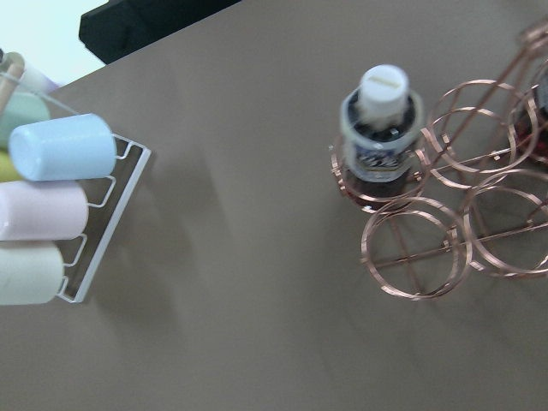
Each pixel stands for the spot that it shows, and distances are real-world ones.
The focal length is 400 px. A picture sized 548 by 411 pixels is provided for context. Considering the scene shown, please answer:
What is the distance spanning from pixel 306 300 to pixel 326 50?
1.197 ft

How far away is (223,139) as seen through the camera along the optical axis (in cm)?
60.0

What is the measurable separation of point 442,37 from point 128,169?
0.500 meters

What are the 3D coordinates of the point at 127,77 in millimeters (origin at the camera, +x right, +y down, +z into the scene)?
(-253, -224, 685)

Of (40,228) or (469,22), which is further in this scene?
(469,22)

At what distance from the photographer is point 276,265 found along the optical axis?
0.526 meters

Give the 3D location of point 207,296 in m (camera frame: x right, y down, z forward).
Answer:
(-0.090, 0.120, 0.540)

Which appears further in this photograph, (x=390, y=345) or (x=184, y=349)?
(x=184, y=349)

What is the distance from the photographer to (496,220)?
467 millimetres

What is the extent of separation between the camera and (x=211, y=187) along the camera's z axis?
1.913ft

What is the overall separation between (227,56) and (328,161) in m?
0.249

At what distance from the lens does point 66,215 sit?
50.6cm

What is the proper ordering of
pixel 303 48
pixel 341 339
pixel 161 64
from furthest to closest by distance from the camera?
pixel 161 64
pixel 303 48
pixel 341 339

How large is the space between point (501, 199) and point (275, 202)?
27.9cm

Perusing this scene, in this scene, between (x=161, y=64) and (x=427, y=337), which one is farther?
(x=161, y=64)

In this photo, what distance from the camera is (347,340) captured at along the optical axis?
479mm

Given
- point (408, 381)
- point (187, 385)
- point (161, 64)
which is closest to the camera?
point (408, 381)

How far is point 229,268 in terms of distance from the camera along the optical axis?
54.2 centimetres

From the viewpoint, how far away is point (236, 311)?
525 millimetres

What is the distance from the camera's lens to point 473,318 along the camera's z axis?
0.446 meters

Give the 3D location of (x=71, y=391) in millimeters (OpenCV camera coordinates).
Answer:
(-290, 263, 567)

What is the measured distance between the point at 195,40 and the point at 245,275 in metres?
0.402

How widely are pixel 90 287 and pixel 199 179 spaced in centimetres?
23.0
